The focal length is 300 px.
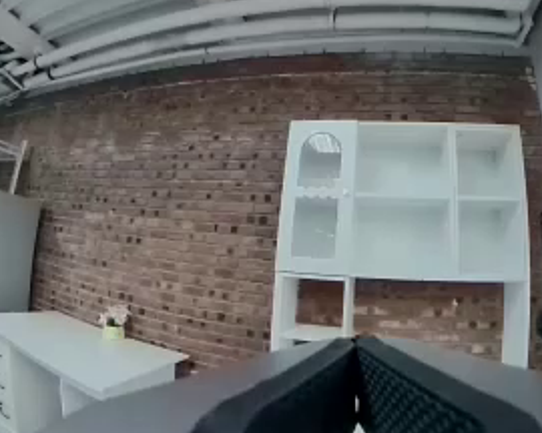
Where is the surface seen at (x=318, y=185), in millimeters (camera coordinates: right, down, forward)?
(185, -123, 1192)

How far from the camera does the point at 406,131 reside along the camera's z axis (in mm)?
1148

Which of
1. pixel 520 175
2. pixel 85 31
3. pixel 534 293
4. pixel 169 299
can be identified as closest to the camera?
pixel 520 175

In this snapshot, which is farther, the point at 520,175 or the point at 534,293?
the point at 534,293

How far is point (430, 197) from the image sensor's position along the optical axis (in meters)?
1.034

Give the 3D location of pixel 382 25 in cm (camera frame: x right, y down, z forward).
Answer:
(52.0, -96.1, 124.8)

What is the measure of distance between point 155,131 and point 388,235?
1.592m

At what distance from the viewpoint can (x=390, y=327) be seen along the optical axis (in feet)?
4.251

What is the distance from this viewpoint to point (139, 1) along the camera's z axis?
1.837 meters

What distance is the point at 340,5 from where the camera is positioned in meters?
1.188

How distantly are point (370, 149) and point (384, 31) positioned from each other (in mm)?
686

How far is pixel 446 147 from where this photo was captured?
1072mm

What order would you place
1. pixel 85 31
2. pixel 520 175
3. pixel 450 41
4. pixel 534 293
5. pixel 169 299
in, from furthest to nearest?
pixel 85 31, pixel 169 299, pixel 450 41, pixel 534 293, pixel 520 175

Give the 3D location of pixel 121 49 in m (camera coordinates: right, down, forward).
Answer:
(-1.070, -1.094, 1.858)

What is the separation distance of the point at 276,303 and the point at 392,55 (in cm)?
146.2

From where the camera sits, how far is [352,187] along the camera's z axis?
3.713 ft

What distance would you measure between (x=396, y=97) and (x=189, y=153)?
1247 mm

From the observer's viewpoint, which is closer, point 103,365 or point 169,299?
point 103,365

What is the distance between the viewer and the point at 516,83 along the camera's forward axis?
1.198 metres

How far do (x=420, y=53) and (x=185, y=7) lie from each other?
1638mm

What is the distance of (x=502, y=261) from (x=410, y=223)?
1.456 feet

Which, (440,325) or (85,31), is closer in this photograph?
(440,325)

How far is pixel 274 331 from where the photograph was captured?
3.888 feet
